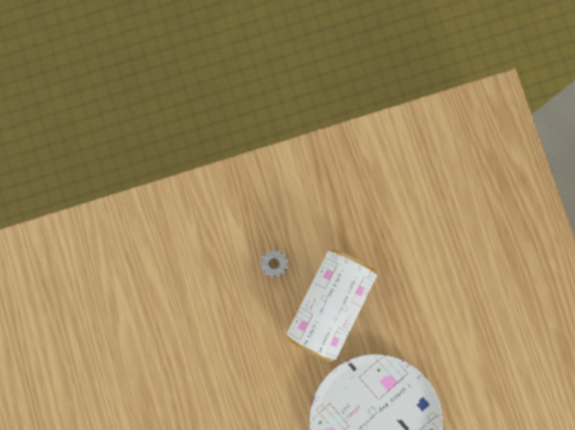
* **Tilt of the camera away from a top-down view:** 7°
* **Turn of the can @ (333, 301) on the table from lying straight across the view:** 63°
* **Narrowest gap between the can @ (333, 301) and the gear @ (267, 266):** 38 mm
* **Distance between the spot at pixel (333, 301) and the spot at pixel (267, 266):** 106 mm
